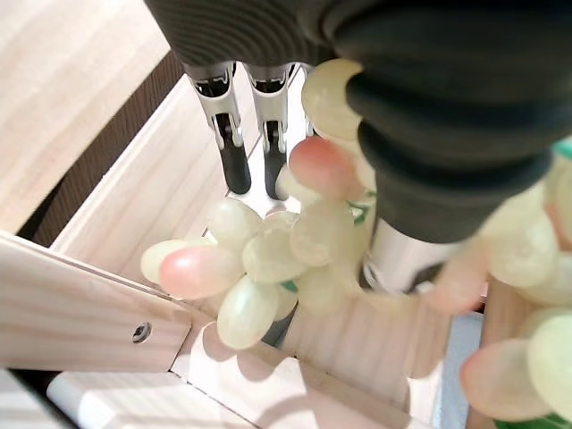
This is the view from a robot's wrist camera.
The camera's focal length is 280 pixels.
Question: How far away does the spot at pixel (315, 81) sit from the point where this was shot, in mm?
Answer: 73 mm

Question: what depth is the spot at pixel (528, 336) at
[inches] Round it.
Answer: 4 in

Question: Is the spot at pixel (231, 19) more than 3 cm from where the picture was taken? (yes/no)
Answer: Yes

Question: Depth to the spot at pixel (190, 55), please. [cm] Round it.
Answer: 9 cm

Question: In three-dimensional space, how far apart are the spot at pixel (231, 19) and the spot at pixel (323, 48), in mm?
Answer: 25 mm

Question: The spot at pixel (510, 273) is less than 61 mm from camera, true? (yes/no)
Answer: No

